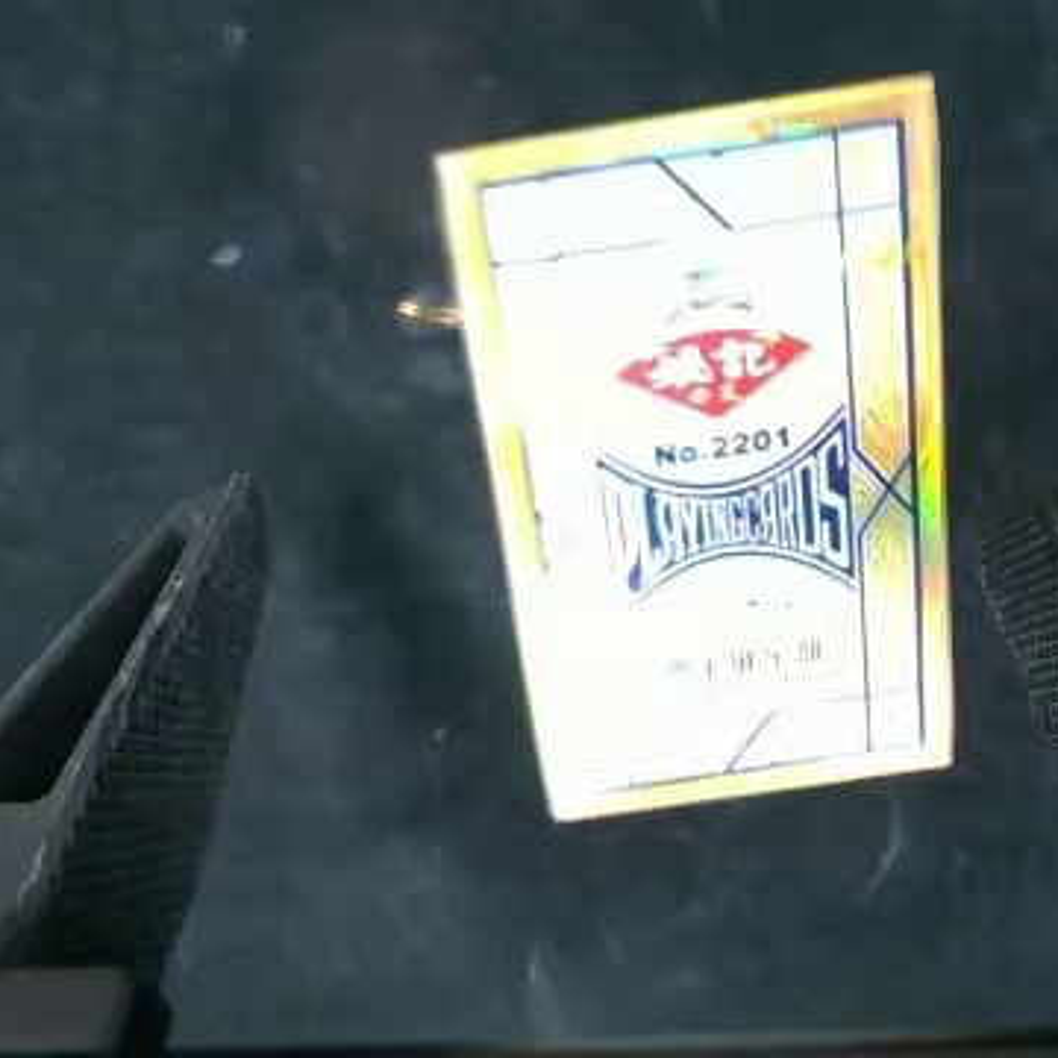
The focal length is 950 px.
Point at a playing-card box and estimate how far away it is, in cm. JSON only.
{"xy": [712, 442], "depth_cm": 12.6}
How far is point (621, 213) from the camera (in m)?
0.117
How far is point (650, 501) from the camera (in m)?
0.129
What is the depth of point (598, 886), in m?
0.169
